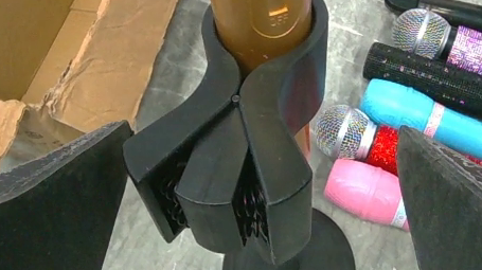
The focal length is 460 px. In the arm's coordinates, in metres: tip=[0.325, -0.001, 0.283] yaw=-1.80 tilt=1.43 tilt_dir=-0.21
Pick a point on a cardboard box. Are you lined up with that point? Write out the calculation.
Cardboard box: pixel (19, 69)
Spot straight below the gripper: (263, 135)
Error right in the picture ≈ -0.295 m
Error up in the picture ≈ 0.190 m
Picture right, in the arm's axes = (cos(yaw), sin(yaw)) = (cos(-1.80), sin(-1.80)) = (-0.227, -0.974)
Picture up, in the arm's axes = (-sin(yaw), cos(yaw)) = (0.974, -0.227)
Move = error right × picture right + error up × picture up = -0.295 × (-0.227, -0.974) + 0.190 × (0.974, -0.227) = (0.252, 0.244) m
New position = tip + move = (0.325, -0.001) + (0.252, 0.244) = (0.577, 0.243) m
Length of the move = √(0.252² + 0.244²) = 0.351 m
Lined up (within 0.02 m)? 0.351 ≥ 0.02, so no
